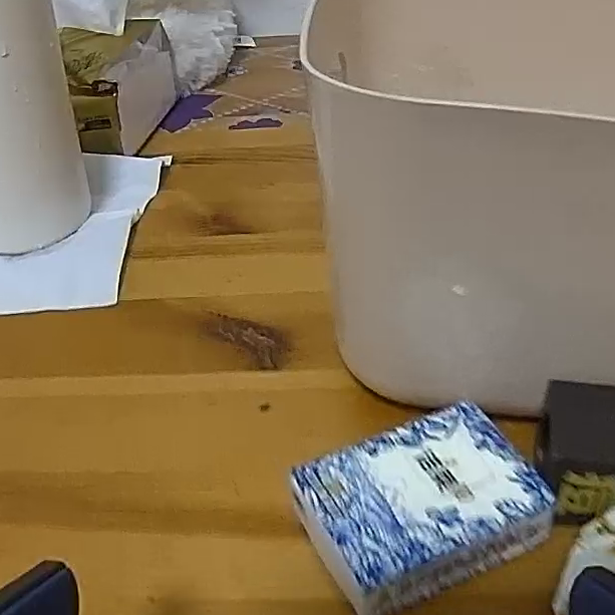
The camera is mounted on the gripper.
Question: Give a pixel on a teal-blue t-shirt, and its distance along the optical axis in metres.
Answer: teal-blue t-shirt not found

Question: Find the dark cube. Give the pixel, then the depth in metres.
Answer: (606, 440), 0.21 metres

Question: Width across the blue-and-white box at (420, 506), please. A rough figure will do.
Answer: around 0.07 metres

